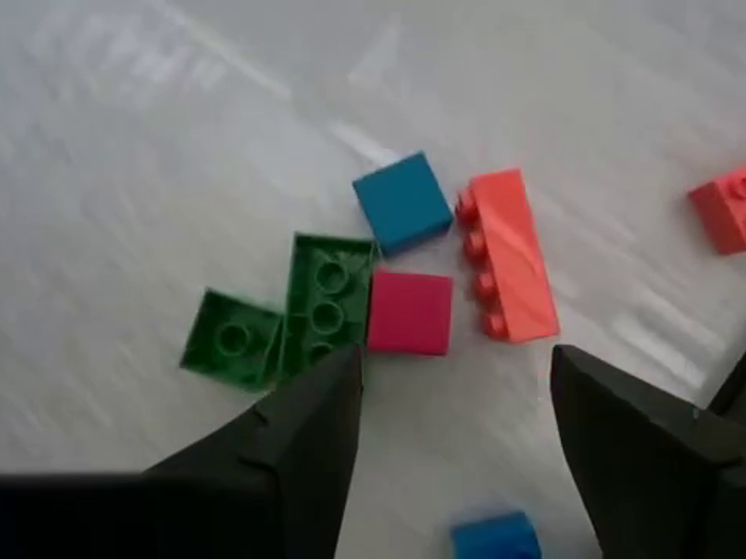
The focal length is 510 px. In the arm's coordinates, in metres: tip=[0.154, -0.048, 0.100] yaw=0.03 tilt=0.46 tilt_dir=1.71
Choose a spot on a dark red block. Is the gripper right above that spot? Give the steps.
Dark red block: pixel (411, 295)
Where the gripper would land: (452, 350)
Offset right in the image: about -0.016 m
Offset up in the image: about 0.022 m
Image right, in the arm's axes = (cos(yaw), sin(yaw)) = (cos(0.03), sin(0.03)) = (1.000, 0.030)
Image up, in the arm's axes = (-sin(yaw), cos(yaw)) = (-0.030, 1.000)
Move = offset right * image right + offset up * image up = -0.016 * (1.000, 0.030) + 0.022 * (-0.030, 1.000) = (-0.017, 0.022) m
New position = tip + move = (0.154, -0.048) + (-0.017, 0.022) = (0.137, -0.026) m
Distance to move = sqrt((-0.017)^2 + 0.022^2) = 0.028 m
Lined up (within 0.02 m)? 0.028 >= 0.02, so no
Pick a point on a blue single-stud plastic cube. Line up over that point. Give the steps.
Blue single-stud plastic cube: pixel (407, 211)
Where the gripper would land: (452, 350)
Offset right in the image: about -0.017 m
Offset up in the image: about 0.054 m
Image right, in the arm's axes = (cos(yaw), sin(yaw)) = (cos(0.03), sin(0.03)) = (1.000, 0.030)
Image up, in the arm's axes = (-sin(yaw), cos(yaw)) = (-0.030, 1.000)
Move = offset right * image right + offset up * image up = -0.017 * (1.000, 0.030) + 0.054 * (-0.030, 1.000) = (-0.019, 0.053) m
New position = tip + move = (0.154, -0.048) + (-0.019, 0.053) = (0.135, 0.005) m
Distance to move = sqrt((-0.019)^2 + 0.053^2) = 0.056 m
Lined up before the move (within 0.02 m)? 0.056 >= 0.02, so no
